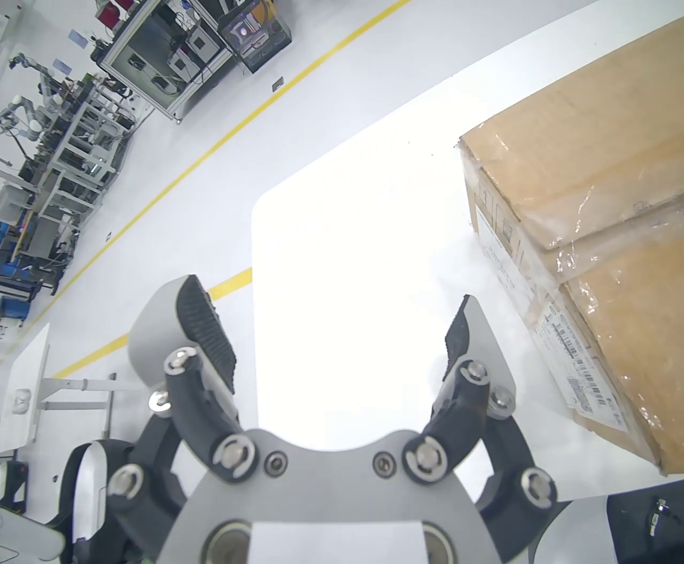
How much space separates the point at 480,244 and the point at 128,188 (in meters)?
4.041

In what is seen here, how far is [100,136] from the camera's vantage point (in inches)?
141.70

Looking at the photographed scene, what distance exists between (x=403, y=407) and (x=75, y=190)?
5.311 meters

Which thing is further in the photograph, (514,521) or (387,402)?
(387,402)

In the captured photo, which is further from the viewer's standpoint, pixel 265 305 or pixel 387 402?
pixel 265 305

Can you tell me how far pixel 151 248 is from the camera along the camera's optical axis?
2218mm

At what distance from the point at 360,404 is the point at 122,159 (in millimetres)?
5073

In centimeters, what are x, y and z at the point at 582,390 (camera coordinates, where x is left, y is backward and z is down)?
(-18.5, -17.6, 7.9)

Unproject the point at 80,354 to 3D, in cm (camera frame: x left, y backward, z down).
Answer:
(253.5, -241.3, 70.6)

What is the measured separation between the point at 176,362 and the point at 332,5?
296.2 centimetres

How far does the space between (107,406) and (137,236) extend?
1.569m

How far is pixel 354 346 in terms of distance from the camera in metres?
0.373

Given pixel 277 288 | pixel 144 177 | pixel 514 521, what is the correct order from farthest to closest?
pixel 144 177, pixel 277 288, pixel 514 521

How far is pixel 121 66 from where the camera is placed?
227.8cm

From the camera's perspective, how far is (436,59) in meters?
1.237

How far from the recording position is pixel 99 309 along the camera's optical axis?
2455 mm

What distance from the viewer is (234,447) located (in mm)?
60

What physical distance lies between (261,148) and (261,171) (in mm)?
219

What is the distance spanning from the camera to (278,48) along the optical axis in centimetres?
209.5

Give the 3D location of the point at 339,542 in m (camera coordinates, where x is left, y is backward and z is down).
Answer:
(-0.001, -0.047, 0.051)

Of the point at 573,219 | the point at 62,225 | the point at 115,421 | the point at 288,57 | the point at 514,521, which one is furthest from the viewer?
the point at 62,225

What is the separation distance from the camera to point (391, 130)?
45.4 centimetres

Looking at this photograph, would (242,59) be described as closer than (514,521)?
No
